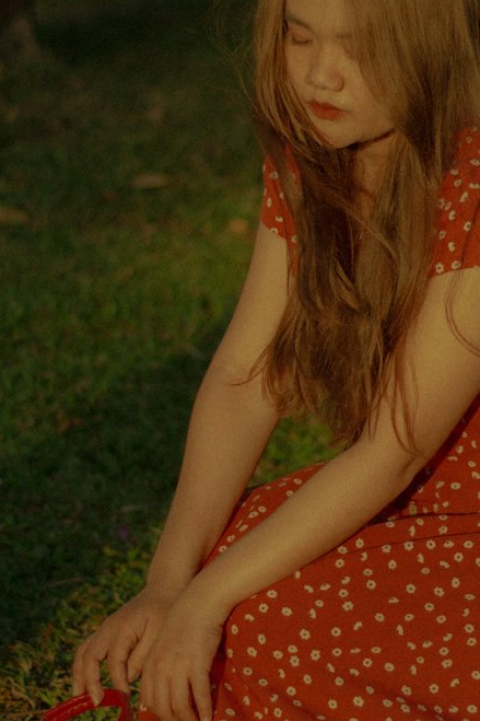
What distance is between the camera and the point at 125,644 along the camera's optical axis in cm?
244

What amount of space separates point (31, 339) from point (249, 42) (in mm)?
2163

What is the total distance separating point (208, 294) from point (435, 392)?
105 inches

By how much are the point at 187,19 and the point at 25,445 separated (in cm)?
460

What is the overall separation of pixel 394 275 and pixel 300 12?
353 millimetres

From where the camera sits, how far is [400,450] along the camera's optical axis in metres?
2.36

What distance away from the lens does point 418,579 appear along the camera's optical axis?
242 centimetres

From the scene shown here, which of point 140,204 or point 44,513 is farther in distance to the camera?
point 140,204

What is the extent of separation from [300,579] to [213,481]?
0.26 m

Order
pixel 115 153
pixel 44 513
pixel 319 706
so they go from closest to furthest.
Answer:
pixel 319 706 < pixel 44 513 < pixel 115 153

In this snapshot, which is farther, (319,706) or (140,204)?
(140,204)

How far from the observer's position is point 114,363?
453 cm

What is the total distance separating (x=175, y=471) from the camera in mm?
3980

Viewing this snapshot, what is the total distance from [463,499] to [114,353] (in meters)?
2.20

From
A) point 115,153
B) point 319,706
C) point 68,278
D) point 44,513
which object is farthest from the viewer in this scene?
point 115,153

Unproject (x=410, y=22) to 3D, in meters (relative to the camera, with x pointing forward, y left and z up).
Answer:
(2.30, -0.21, 0.42)

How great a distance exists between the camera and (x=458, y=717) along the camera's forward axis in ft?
7.88

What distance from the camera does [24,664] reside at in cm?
314

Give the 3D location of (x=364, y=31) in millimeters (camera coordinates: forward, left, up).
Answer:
(2307, -155, 410)

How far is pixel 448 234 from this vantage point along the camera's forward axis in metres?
2.35

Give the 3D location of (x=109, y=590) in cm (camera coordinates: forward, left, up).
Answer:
(342, 24, -42)

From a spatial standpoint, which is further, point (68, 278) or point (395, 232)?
point (68, 278)

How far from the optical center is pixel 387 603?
2398mm
